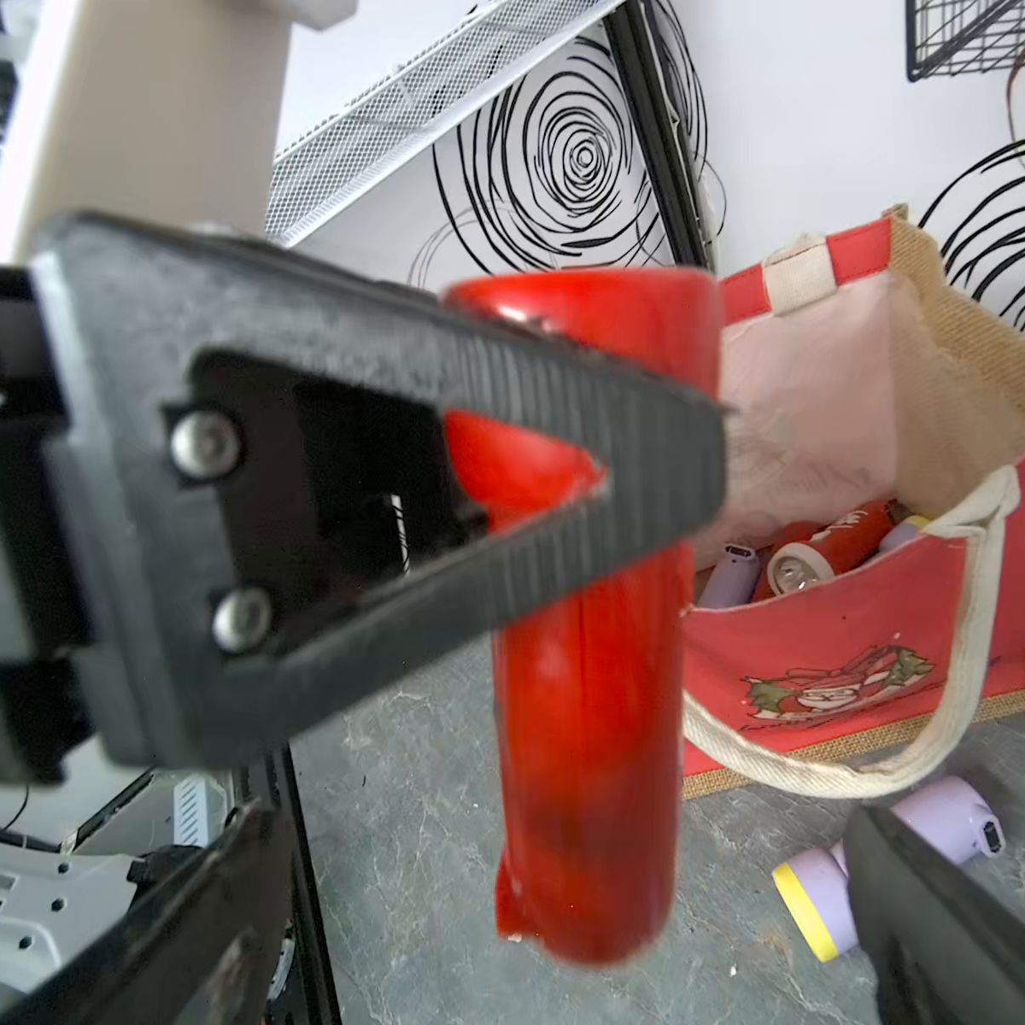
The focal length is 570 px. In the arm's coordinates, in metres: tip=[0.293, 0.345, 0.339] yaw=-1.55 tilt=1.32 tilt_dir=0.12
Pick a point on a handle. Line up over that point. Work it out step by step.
Handle: pixel (976, 521)
Spot straight below the gripper: (578, 843)
Gap right in the picture ≈ 0.120 m
Gap up in the picture ≈ 0.116 m
Picture right, in the arm's axes = (cos(yaw), sin(yaw)) = (cos(-1.55), sin(-1.55)) = (0.021, -1.000)
Picture up, in the arm's axes = (-sin(yaw), cos(yaw)) = (1.000, 0.021)
Move = gap right · picture right + gap up · picture up = 0.120 · (0.021, -1.000) + 0.116 · (1.000, 0.021) = (0.119, -0.118) m
New position = tip + move = (0.293, 0.345) + (0.119, -0.118) = (0.412, 0.227) m
Length of the move = √(0.119² + (-0.118)²) = 0.168 m
Lined up to begin with (within 0.02 m)? 0.168 ≥ 0.02, so no
